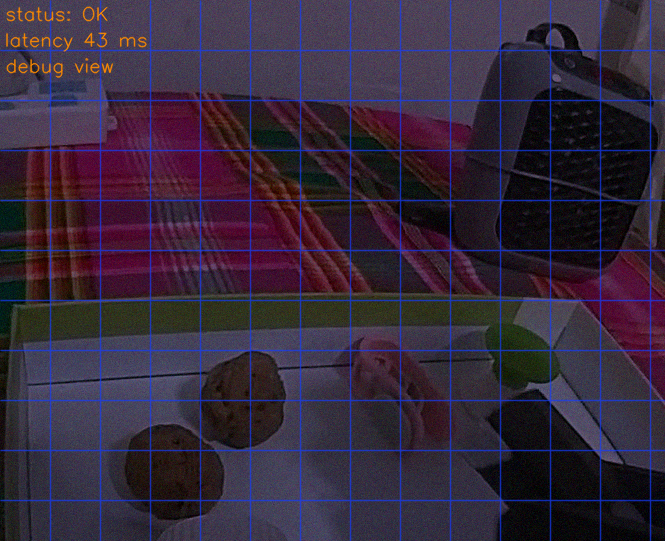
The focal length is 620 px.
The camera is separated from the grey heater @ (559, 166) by three hundred eighteen millimetres.
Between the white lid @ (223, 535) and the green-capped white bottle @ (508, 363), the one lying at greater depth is the green-capped white bottle.
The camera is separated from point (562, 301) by two hundred sixty-nine millimetres.
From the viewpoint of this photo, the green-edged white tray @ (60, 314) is one hundred eighty-four millimetres away.
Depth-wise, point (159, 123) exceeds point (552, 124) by one hundred twenty-two millimetres.
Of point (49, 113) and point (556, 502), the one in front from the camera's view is point (556, 502).
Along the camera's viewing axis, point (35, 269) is two hundred fifty millimetres out.
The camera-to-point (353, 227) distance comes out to three hundred fifty-three millimetres.
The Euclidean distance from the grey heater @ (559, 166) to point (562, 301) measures eighty-seven millimetres.
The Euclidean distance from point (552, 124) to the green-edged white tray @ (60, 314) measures two hundred fifty-four millimetres.
